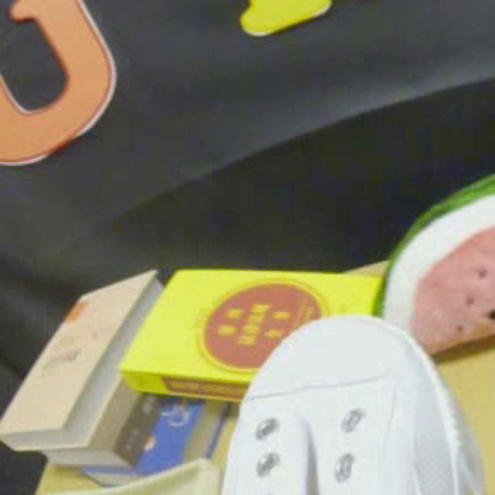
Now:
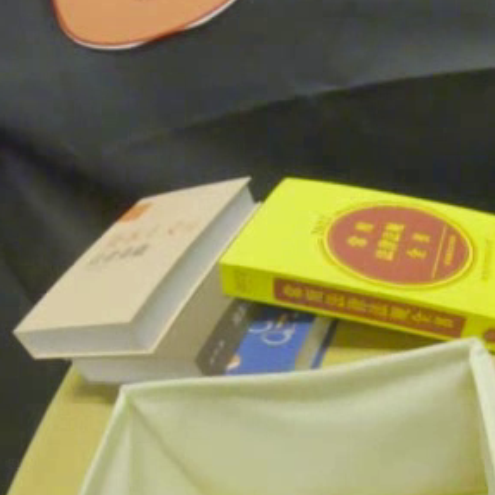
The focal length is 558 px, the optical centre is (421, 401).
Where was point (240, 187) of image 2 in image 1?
[148, 281]
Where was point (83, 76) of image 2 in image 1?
[9, 191]
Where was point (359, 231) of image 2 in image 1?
[229, 319]
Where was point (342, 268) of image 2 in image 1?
[211, 360]
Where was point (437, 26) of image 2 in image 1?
[291, 86]
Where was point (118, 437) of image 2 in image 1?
out of view
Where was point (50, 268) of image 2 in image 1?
[36, 350]
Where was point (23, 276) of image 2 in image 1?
[15, 359]
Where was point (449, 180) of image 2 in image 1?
[340, 230]
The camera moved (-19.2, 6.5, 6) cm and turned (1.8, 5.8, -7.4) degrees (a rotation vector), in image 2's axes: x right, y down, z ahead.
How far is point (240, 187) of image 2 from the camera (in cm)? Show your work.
Match in image 1: (148, 281)
Lens distortion: too large to triangulate
Depth by eye ≈ 55.5 cm
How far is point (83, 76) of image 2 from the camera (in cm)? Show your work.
Match in image 1: (9, 191)
Lens distortion: too large to triangulate
Depth by eye ≈ 51.6 cm
